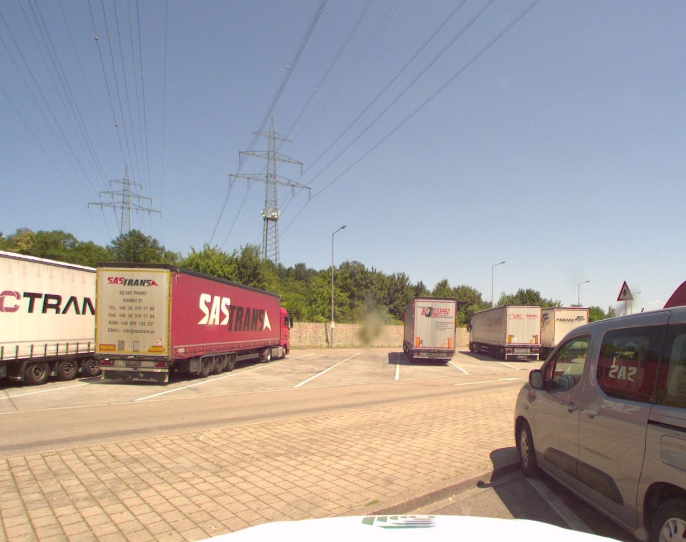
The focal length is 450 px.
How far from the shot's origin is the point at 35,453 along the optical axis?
18.5ft

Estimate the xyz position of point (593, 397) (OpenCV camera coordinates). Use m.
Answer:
(1.98, 0.97, 3.30)

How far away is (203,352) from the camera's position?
59.3ft

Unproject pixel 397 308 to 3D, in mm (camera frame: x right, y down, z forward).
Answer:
(7315, 4877, 59353)

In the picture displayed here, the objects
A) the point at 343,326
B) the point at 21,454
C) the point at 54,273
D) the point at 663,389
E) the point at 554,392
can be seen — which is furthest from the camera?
the point at 343,326

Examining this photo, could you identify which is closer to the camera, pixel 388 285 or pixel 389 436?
pixel 389 436

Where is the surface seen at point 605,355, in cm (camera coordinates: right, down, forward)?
(204, 63, 327)

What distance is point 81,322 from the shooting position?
1751cm

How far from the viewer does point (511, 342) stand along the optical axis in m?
32.6

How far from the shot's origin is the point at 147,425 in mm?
8498

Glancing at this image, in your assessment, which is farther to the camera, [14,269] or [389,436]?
[14,269]

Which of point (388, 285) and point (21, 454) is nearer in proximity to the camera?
point (21, 454)

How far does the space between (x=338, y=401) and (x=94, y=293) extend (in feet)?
38.7

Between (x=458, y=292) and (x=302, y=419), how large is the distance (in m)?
67.3

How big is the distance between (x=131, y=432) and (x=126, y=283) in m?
9.24

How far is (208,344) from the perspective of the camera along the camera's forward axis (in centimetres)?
1850

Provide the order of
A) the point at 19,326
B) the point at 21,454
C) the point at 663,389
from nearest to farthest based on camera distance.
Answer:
the point at 663,389 < the point at 21,454 < the point at 19,326

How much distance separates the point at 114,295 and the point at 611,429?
1615 centimetres

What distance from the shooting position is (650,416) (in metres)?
2.50

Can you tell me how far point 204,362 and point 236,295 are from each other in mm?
4189

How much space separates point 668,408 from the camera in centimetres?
236

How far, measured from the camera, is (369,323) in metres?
55.7

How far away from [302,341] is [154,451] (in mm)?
41170
